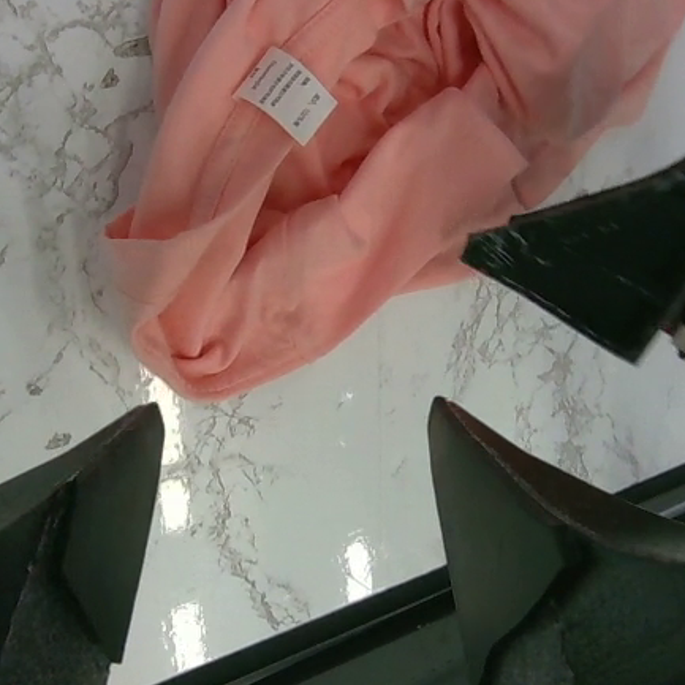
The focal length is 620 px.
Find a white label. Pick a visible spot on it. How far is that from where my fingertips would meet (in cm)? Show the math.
Where the fingertips would meet: at (293, 419), depth ≈ 14.9 cm
White label: at (282, 87), depth ≈ 23.9 cm
Forward = object depth − fingertip depth = 23.9 − 14.9 = 9.0 cm
Right of the fingertips ≈ -0.5 cm
Down from the fingertips ≈ -11.7 cm
Total distance = √(forward² + right² + down²) = √(9.0² + (-0.5)² + (-11.7)²) = 14.8 cm
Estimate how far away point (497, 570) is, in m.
0.097
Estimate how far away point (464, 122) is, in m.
0.291
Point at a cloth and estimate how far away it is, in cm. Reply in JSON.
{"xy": [475, 75], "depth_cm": 28.6}
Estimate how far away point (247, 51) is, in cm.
23.7
